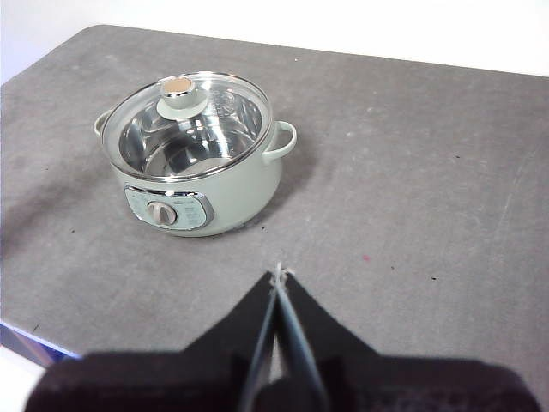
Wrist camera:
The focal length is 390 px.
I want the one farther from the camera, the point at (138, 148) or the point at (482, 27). point at (482, 27)
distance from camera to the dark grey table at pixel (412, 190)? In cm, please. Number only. 60
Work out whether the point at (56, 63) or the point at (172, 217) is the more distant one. point at (56, 63)
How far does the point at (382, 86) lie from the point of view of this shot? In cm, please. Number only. 78
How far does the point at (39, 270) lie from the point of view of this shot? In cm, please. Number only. 56
